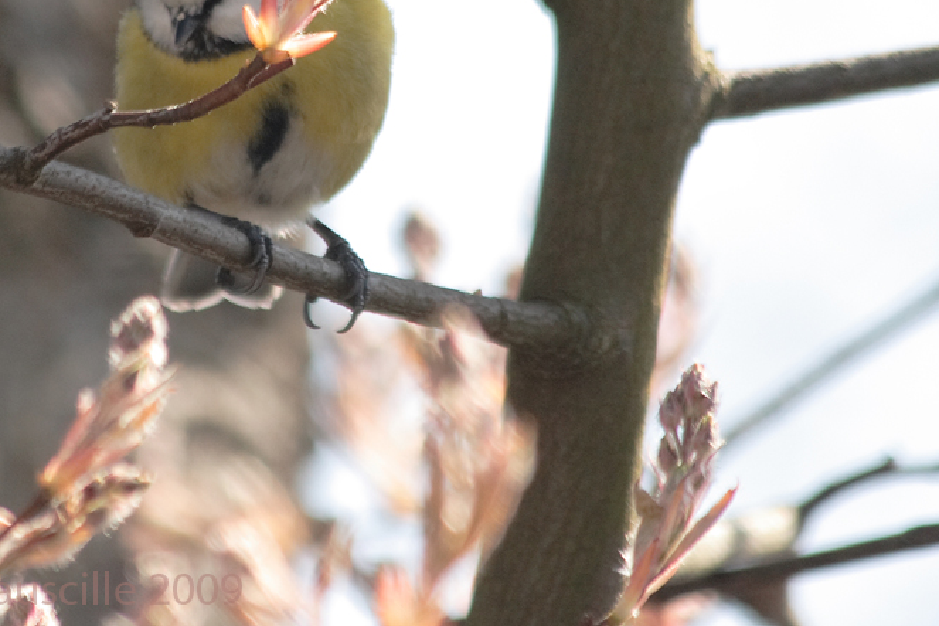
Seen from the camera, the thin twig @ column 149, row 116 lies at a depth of 41 cm.
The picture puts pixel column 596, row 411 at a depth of 49 cm.
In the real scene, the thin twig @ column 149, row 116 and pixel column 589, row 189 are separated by 13 cm, point to point.
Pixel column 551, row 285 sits 50 cm from the camera.
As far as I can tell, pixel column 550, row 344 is 48 cm from the camera.
